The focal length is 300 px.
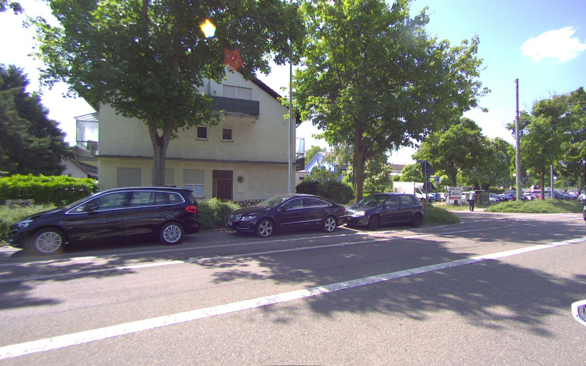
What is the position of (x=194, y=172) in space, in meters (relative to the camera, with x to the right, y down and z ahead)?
(-6.39, -0.80, 19.03)

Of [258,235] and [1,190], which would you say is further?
[1,190]

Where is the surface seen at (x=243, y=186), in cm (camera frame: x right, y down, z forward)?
(-345, 11, 2014)

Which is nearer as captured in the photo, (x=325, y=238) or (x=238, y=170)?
(x=325, y=238)

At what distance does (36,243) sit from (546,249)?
39.8 feet

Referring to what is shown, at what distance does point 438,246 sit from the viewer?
7634mm

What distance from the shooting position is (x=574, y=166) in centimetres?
3373

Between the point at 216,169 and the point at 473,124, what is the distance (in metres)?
26.0

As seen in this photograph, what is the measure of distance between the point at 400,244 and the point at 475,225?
6.36 m

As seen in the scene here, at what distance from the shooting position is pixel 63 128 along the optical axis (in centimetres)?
4114

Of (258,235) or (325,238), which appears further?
(258,235)

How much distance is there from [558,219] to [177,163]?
20997 millimetres

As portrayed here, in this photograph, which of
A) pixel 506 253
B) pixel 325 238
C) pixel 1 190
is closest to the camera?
pixel 506 253

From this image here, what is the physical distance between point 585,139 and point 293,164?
28.6 metres

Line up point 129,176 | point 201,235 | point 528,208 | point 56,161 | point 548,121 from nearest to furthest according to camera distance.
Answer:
1. point 201,235
2. point 129,176
3. point 528,208
4. point 548,121
5. point 56,161

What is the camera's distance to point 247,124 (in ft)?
66.5

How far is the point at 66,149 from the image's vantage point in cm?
3718

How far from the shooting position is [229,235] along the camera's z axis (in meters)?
9.91

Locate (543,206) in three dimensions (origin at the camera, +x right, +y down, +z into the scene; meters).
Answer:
(19.55, 1.58, 23.67)

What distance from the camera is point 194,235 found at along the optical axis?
389 inches

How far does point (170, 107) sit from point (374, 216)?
8924 mm

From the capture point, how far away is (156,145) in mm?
11042

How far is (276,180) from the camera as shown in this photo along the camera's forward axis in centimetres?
2103
